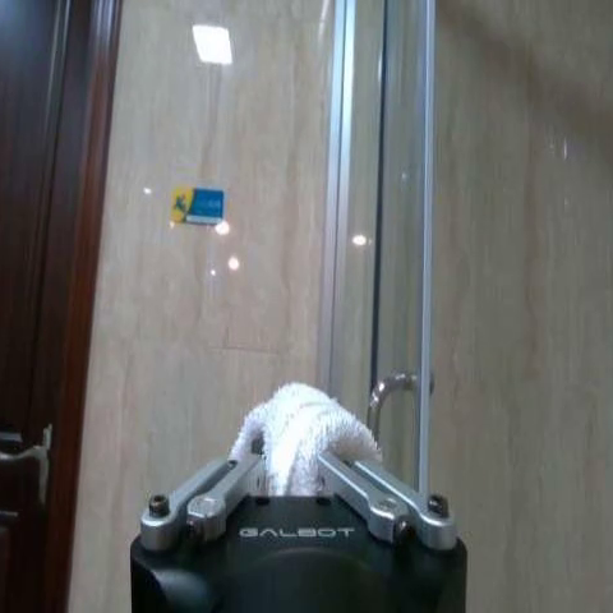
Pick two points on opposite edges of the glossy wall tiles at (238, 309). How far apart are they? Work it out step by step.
Actual span ~ 50.0 cm
Edges: (96, 297), (319, 316)
Span in the image = sqrt((319 - 96)**2 + (316 - 297)**2) = 224 px
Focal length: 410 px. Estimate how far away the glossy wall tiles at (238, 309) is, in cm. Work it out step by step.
Depth = focal length * actual span / span in the image = 410 * 50.0 / 224 = 91.5 cm
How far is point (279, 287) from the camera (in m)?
0.915
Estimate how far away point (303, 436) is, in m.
0.162
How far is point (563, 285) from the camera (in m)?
0.905
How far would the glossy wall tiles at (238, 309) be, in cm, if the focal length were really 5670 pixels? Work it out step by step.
Depth = focal length * actual span / span in the image = 5670 * 50.0 / 224 = 1265.6 cm
